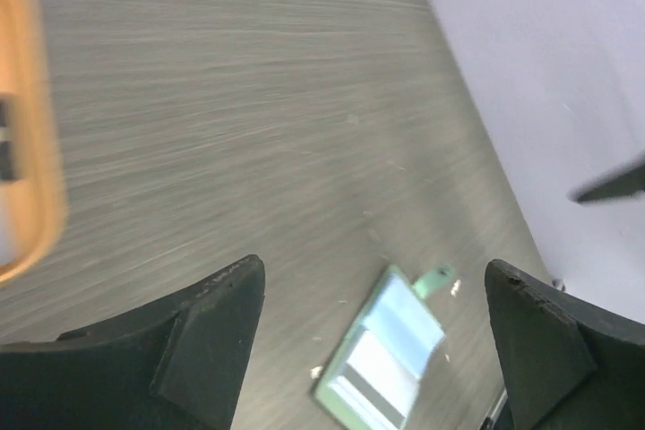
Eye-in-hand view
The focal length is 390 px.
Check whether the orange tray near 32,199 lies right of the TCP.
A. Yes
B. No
B. No
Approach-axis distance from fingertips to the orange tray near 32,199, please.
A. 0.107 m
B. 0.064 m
B. 0.064 m
